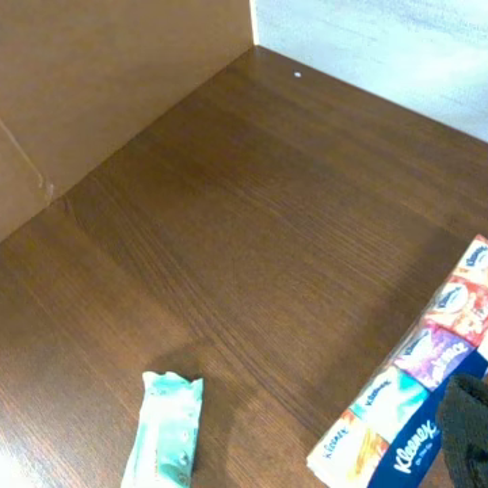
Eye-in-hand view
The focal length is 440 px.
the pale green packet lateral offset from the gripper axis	left 54 mm
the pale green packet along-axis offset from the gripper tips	194 mm
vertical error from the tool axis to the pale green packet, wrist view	down 253 mm
